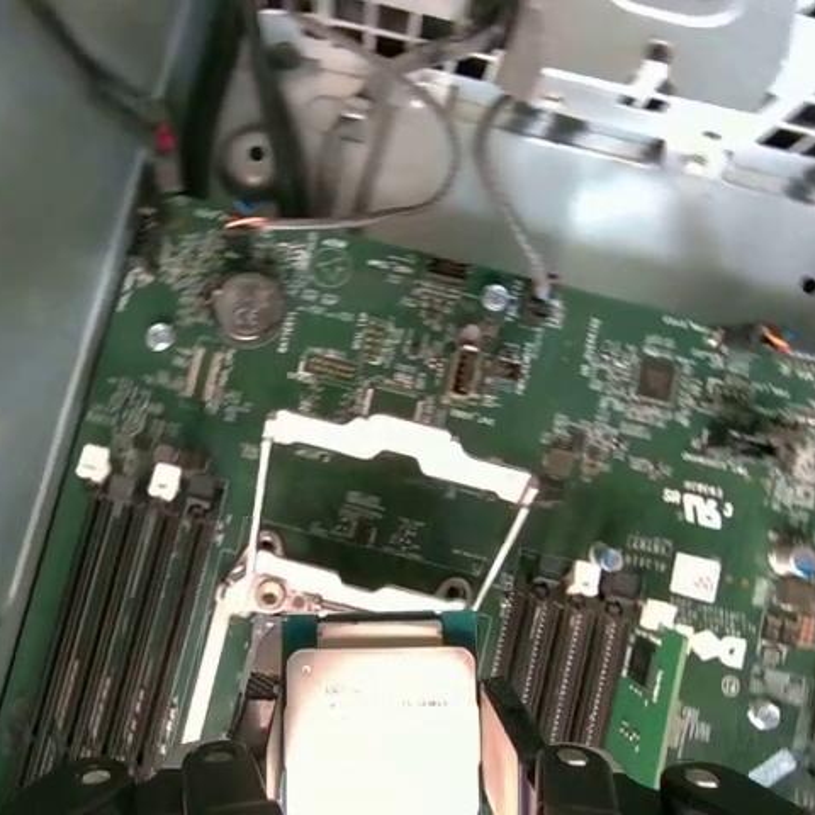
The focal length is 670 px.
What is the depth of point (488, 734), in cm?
13.5
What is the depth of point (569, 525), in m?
0.20
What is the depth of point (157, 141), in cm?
17.8
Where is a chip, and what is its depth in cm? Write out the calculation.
Position in the image: (656, 369)
Endpoints: (653, 398), (658, 356)
Span in the image = √((658 − 653)² + (398 − 356)²) = 42 px
Physical span ≈ 1.3 cm
Distance from the camera = focal length × physical span ÷ span in the image = 670 × 1.3 ÷ 42 = 20.7 cm
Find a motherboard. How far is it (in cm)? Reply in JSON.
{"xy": [698, 542], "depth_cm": 19.4}
